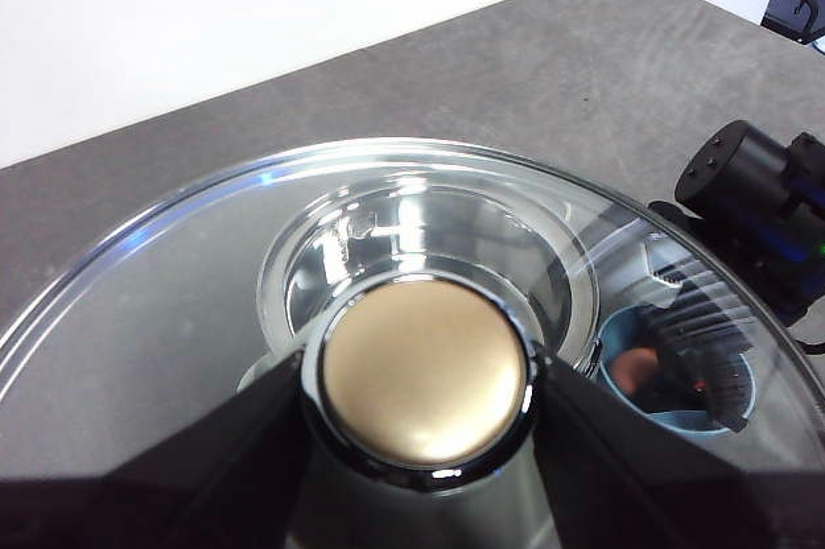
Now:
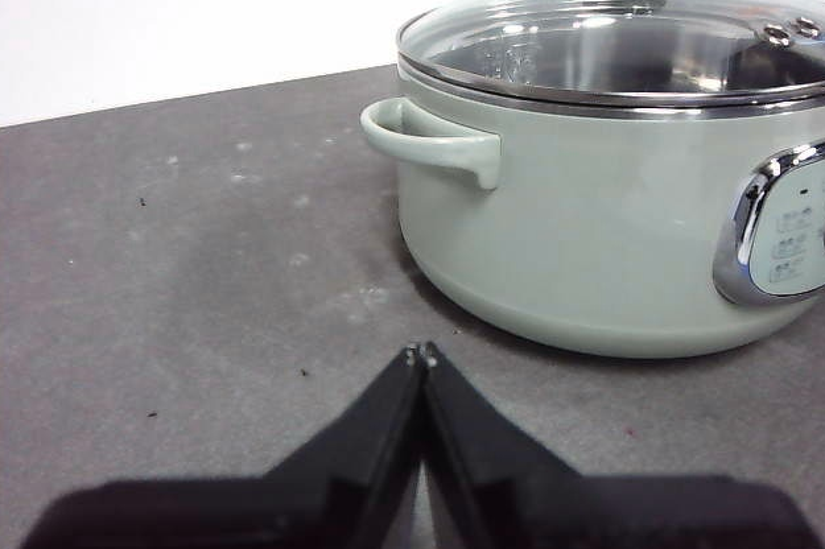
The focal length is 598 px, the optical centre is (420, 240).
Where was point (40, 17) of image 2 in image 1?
out of view
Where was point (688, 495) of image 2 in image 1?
on the gripper
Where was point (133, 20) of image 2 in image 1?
out of view
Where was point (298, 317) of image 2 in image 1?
hidden
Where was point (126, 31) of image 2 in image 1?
out of view
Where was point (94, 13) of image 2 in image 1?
out of view
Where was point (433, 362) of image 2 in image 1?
on the gripper
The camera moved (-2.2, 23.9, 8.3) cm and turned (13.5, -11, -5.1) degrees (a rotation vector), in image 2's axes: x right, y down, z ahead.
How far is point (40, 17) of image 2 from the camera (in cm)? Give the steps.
In image 1: out of view, so can't triangulate
Depth by eye ≈ 64.4 cm
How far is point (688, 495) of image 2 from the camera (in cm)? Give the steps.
In image 1: it moves with the camera, so can't triangulate
Depth by eye ≈ 5.5 cm
